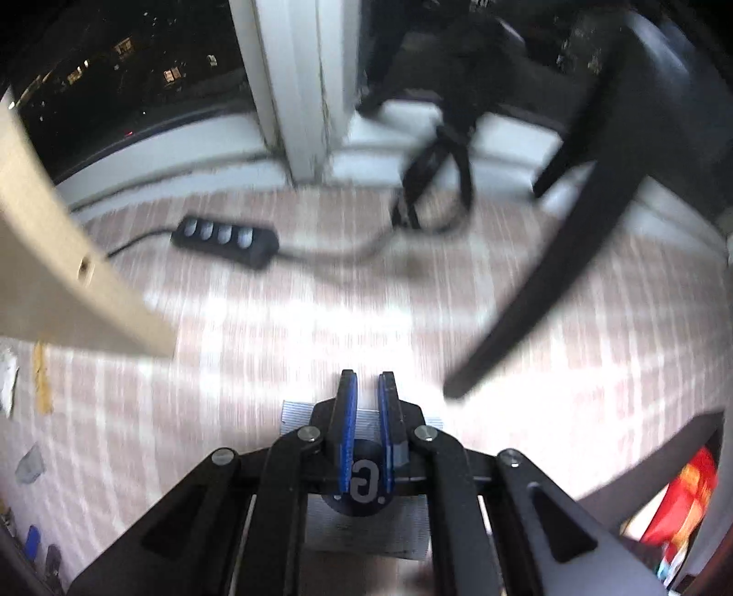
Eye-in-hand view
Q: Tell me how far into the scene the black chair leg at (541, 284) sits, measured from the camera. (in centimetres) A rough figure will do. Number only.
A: 8
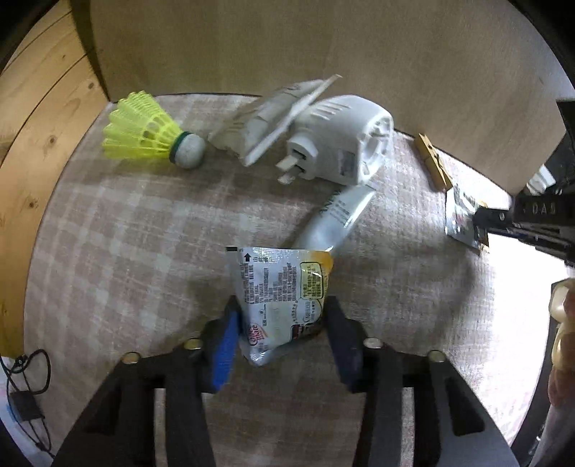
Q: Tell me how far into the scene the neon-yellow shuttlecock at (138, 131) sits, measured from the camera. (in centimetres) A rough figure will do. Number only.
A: 12
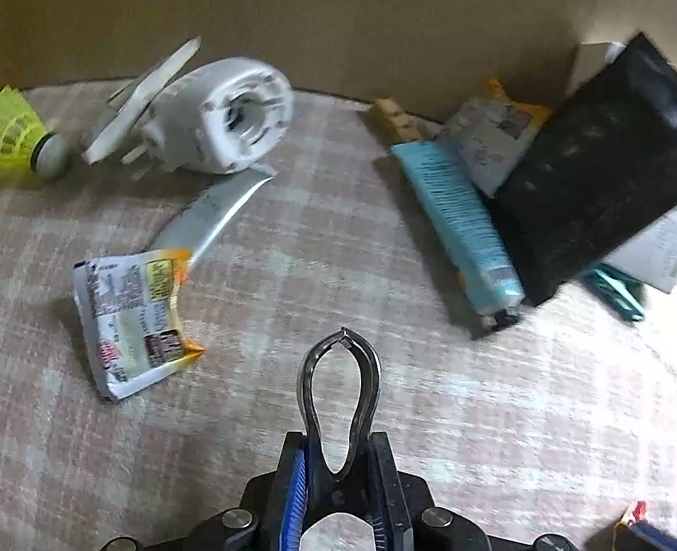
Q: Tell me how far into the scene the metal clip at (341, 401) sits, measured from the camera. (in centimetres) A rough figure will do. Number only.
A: 16
